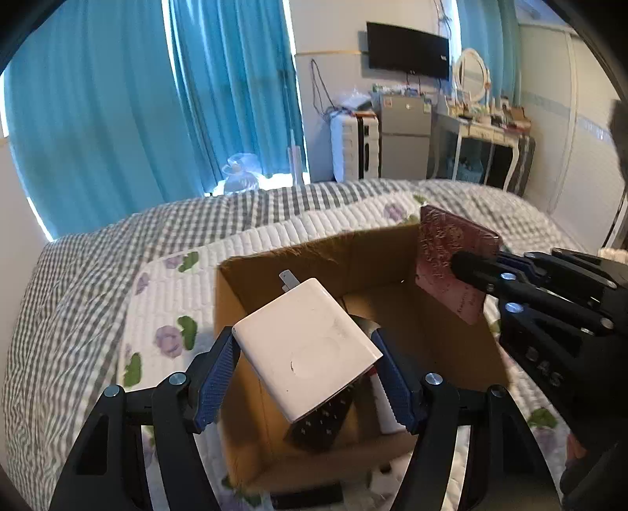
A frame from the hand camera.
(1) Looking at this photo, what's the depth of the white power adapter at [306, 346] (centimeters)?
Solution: 9.4
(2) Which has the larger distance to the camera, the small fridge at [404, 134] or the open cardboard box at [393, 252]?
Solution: small fridge
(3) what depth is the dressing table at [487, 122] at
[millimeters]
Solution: 1247
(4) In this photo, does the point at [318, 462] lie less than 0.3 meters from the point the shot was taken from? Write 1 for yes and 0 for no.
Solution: 1
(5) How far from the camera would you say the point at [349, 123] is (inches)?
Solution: 52.4
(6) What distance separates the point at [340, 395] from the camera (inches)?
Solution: 8.4
